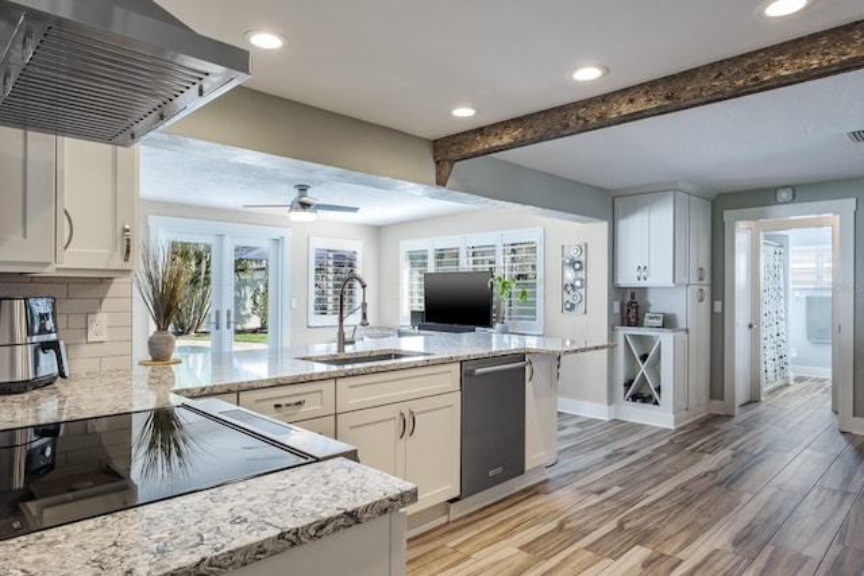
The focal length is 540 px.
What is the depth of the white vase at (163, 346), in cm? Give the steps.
Opposite edges: (161, 330), (161, 362)
Physical size ≈ 14.8 cm
Size in pixels = 362 − 330 = 32 px
Distance = focal length × physical size ÷ size in pixels = 540 × 14.8 ÷ 32 = 249.8 cm
